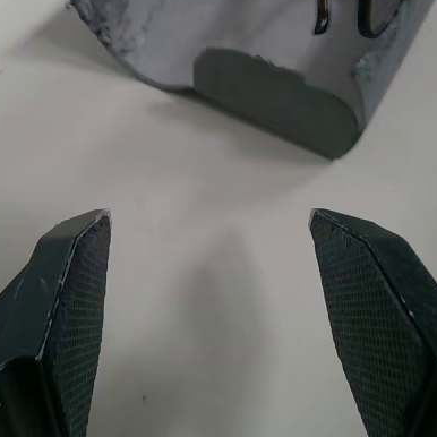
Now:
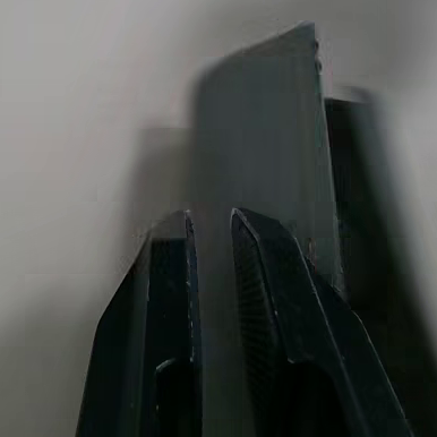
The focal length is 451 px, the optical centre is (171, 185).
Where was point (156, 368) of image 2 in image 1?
on the gripper
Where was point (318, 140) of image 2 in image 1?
moved
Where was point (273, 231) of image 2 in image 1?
on the gripper
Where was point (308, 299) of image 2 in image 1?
on the gripper
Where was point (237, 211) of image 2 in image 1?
on the gripper
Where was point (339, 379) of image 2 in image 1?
on the gripper
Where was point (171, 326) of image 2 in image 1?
on the gripper
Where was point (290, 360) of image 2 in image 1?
on the gripper
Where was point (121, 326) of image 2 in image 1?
on the gripper
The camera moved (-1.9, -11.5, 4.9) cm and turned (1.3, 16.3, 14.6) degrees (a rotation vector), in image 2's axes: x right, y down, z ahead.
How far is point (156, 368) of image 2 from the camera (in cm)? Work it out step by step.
Match in image 1: it moves with the camera, so can't triangulate
Depth by eye ≈ 5.9 cm
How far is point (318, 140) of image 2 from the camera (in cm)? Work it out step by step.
Match in image 1: it moved, so can't triangulate
Depth by eye ≈ 9.7 cm
